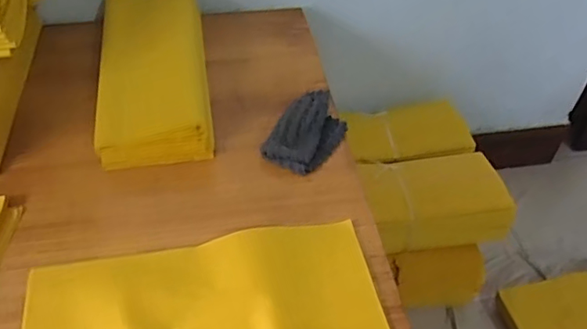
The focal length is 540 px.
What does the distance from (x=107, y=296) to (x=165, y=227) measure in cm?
9.7

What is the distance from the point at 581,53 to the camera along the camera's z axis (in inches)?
41.50

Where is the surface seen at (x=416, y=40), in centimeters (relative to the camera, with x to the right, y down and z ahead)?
(27.1, -27.4, 120.7)

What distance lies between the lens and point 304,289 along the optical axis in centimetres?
49.0

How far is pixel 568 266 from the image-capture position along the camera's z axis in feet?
3.59

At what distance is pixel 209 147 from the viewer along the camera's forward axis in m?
0.62

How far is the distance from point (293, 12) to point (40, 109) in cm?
39.7

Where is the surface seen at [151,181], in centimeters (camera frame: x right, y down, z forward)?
(-15.7, 1.9, 59.7)

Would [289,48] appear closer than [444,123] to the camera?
Yes

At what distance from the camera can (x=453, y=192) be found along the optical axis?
85.4 centimetres

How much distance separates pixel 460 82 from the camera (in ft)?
3.95

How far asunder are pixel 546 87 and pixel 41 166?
37.57 inches

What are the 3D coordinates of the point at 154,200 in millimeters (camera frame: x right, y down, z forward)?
(-149, 39, 579)

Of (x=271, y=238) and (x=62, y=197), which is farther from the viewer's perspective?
(x=62, y=197)

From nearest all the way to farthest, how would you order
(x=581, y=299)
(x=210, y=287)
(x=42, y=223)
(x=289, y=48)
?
(x=210, y=287) < (x=42, y=223) < (x=289, y=48) < (x=581, y=299)

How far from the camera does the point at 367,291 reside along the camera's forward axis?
1.624 feet

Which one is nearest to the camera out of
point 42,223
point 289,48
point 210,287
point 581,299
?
point 210,287

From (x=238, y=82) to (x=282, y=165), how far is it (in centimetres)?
16.8

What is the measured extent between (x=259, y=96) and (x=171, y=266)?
0.914 feet

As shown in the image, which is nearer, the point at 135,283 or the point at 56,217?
the point at 135,283

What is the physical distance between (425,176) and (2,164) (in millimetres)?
594

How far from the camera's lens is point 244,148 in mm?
635

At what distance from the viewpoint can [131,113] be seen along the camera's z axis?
58.9cm
